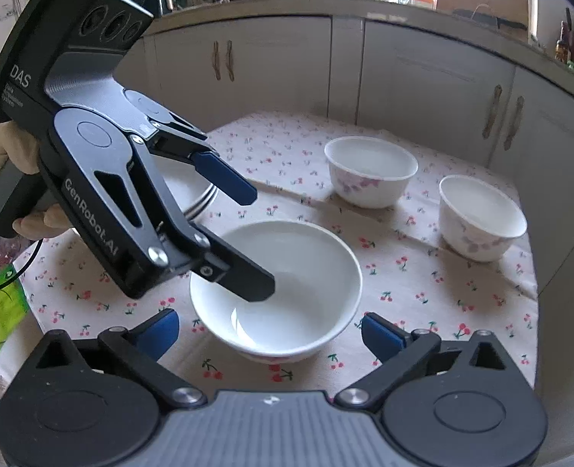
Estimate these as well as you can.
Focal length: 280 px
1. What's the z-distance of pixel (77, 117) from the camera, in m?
0.086
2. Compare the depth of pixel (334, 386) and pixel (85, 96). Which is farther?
pixel (334, 386)
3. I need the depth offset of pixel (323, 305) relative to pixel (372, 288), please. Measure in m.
-0.060
